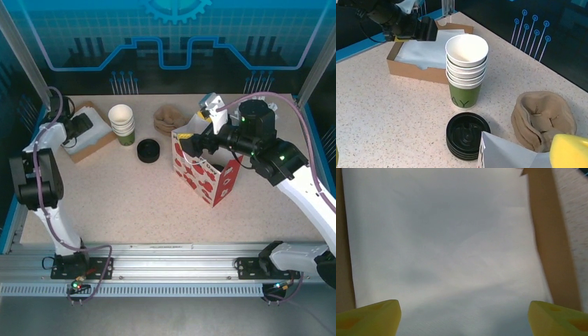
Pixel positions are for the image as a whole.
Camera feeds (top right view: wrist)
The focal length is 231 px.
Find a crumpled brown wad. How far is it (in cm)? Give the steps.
Pixel: (543, 118)
Endpoints: (514, 130), (569, 108)
Apparent span = √((569 − 514)² + (130 − 108)²) = 59 px
Physical span ≈ 11.7 cm
Distance = focal length × physical span / apparent span = 231 × 11.7 / 59 = 45.8 cm
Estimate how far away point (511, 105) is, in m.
0.58
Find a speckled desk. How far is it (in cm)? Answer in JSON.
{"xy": [357, 105], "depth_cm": 59.0}
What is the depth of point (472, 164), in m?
0.47
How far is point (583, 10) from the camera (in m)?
0.53
